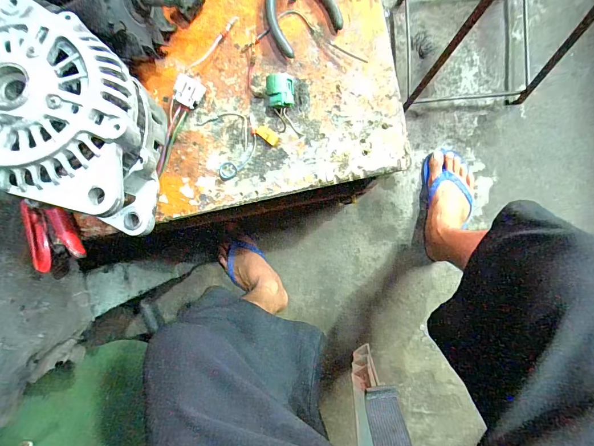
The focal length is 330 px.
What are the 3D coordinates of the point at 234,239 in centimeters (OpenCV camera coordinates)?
(-15.4, 4.2, 80.7)

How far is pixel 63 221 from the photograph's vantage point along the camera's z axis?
36.8cm

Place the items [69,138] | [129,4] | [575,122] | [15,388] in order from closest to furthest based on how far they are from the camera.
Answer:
[69,138] < [129,4] < [15,388] < [575,122]

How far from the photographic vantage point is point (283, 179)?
33.4 cm

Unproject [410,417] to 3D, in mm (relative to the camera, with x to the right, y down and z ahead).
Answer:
(286, 488, 819)

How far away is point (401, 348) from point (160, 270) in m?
0.601

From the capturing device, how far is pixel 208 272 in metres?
0.881

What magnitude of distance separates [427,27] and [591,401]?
0.786 m

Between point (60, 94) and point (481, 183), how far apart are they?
0.806 meters

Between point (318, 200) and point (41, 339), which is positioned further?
point (318, 200)

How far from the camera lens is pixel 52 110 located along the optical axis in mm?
226

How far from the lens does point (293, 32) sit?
0.325 meters

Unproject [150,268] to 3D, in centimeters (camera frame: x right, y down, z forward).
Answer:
(-28.0, 8.7, 62.5)

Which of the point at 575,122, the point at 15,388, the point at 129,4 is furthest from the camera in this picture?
the point at 575,122

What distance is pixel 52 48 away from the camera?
9.19 inches

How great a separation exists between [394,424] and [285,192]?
235 mm

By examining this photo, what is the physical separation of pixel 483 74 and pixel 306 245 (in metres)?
0.577

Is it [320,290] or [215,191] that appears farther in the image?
[320,290]

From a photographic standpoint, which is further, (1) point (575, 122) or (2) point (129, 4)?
(1) point (575, 122)

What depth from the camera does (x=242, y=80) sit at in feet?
1.102

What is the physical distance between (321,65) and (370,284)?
598 mm

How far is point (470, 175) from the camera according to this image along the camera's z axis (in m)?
0.758

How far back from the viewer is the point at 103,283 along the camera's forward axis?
49.5 cm
